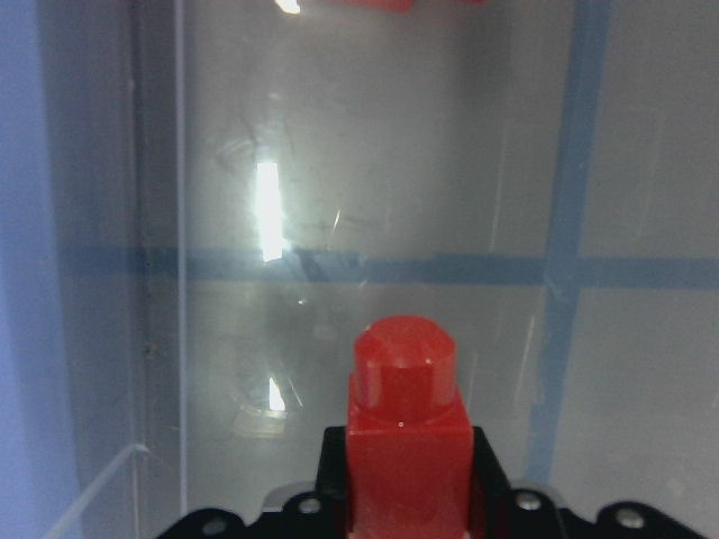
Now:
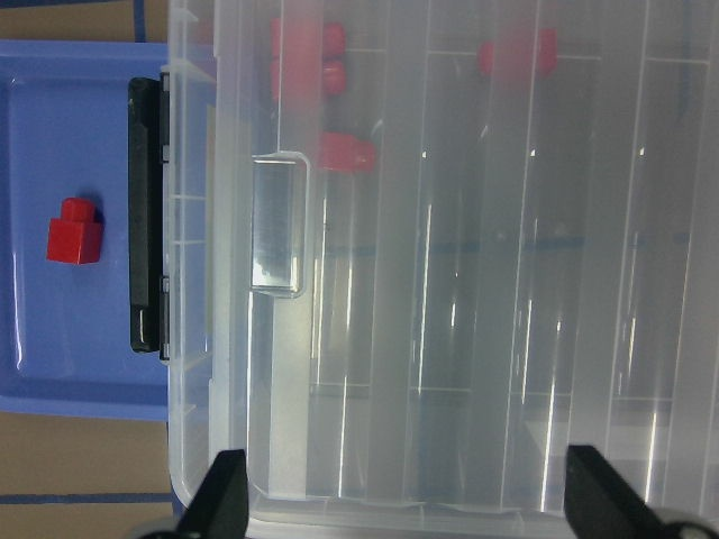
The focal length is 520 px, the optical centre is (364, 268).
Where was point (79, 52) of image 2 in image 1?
out of view
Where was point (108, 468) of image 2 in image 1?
out of view
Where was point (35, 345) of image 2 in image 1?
out of view
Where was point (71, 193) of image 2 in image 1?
out of view
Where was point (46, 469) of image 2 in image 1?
out of view
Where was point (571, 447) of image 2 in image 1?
on the gripper
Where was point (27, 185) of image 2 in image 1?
out of view
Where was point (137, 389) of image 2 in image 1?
out of view
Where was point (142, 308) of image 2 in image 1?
out of view
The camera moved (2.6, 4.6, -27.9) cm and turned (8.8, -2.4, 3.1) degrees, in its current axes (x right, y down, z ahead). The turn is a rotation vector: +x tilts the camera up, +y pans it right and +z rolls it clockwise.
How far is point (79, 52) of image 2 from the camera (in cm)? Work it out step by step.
In image 1: out of view, so can't triangulate
Depth: about 43.9 cm
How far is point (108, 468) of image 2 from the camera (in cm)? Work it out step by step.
In image 1: out of view, so can't triangulate
Depth: about 49.5 cm
